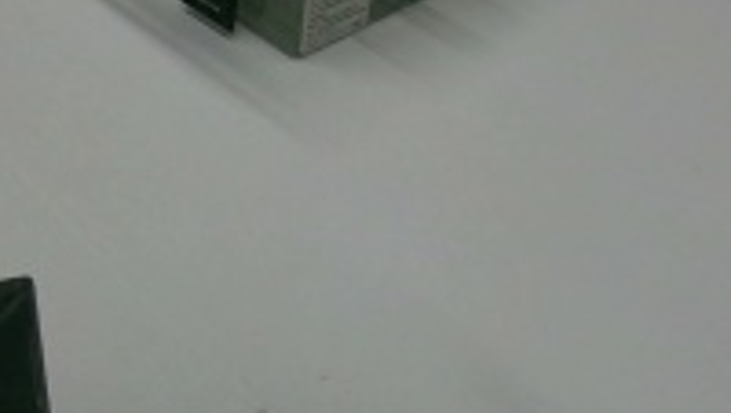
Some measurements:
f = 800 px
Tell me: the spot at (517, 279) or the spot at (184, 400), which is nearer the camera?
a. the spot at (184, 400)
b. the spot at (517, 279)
a
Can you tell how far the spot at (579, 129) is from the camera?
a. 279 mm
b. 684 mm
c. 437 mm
a
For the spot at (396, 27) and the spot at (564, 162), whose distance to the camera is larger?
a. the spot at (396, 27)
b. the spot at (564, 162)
a
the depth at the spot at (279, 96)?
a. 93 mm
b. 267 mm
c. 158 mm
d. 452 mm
b
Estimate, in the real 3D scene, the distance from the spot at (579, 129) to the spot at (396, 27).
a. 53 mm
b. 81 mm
b
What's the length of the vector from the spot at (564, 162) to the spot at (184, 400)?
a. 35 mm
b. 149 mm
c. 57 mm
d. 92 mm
b
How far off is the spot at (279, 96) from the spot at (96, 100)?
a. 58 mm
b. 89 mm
a
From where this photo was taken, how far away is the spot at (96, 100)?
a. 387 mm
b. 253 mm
b
